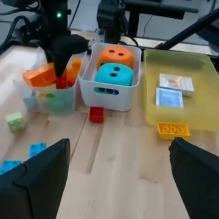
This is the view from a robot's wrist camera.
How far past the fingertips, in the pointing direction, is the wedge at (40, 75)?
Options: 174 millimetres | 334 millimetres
334 millimetres
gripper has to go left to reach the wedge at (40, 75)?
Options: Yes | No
Yes
